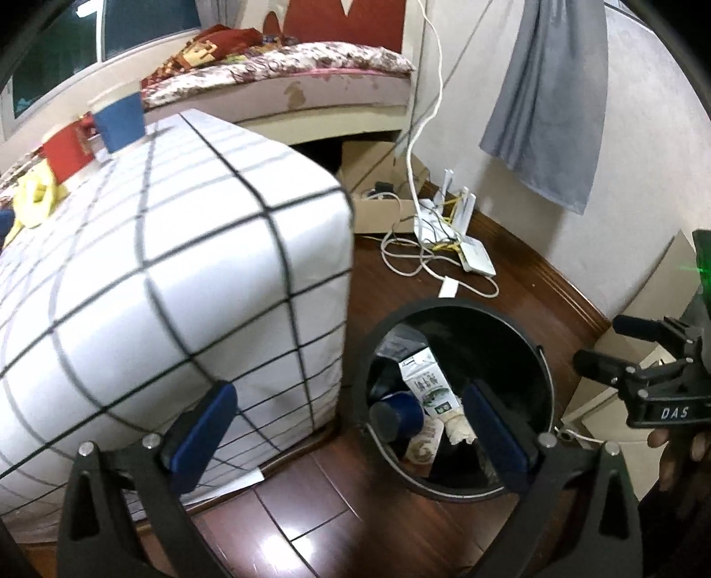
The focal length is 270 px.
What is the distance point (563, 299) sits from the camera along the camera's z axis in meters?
0.637

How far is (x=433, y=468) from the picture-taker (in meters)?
0.369

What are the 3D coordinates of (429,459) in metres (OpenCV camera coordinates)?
(0.133, 0.251, 0.373)

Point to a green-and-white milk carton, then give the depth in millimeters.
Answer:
(429,385), 370 millimeters

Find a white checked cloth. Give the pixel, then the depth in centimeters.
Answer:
(156, 267), 7.1 centimeters

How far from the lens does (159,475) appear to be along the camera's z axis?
0.048m

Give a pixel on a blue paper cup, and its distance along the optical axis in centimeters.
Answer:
(398, 416), 36.9 centimeters

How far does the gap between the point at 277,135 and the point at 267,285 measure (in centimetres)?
66.9

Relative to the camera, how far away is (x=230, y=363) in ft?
0.354

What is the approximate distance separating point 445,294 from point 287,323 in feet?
1.661

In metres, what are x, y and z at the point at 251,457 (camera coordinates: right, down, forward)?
(-0.092, 0.148, 0.220)

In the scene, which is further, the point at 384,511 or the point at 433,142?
the point at 433,142

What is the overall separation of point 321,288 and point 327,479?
39.8cm

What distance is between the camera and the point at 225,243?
80 mm

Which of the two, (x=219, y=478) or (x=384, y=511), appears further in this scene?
(x=384, y=511)

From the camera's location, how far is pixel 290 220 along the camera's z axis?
8.9 cm

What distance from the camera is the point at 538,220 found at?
0.629 m

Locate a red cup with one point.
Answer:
[62, 154]

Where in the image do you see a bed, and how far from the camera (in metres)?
(289,85), 0.494 metres

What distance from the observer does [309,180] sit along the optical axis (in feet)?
0.319

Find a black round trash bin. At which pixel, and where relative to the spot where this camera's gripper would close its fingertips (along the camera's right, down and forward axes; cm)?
(540,356), offset (23.6, 3.0, 13.6)

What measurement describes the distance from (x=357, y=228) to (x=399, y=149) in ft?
1.294
